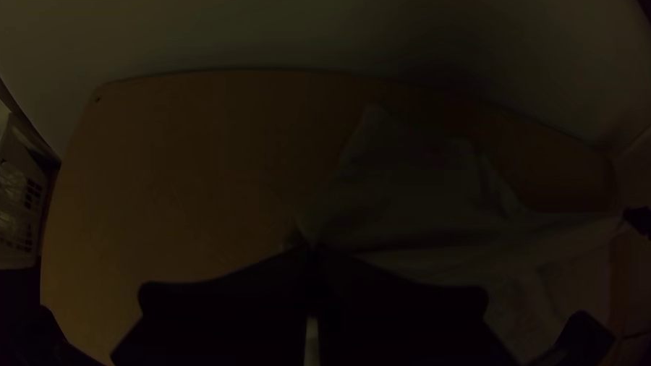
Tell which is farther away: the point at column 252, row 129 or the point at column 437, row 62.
point at column 437, row 62
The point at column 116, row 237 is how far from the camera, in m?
0.159
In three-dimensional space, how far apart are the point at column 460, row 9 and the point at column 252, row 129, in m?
0.247
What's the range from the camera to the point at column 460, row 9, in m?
0.183
